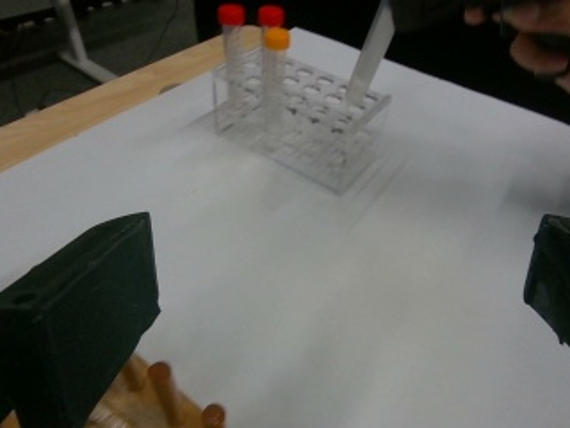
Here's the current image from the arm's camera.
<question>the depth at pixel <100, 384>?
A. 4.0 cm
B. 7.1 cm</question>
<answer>B.</answer>
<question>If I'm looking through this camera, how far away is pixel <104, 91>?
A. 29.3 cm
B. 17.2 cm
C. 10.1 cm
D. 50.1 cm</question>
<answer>D.</answer>
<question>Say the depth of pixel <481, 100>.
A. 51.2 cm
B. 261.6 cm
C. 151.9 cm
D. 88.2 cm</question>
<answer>A.</answer>
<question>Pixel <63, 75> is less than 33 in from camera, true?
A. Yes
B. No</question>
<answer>B.</answer>
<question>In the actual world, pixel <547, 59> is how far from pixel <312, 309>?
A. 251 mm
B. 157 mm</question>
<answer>A.</answer>
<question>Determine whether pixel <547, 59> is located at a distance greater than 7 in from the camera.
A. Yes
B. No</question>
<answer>A.</answer>
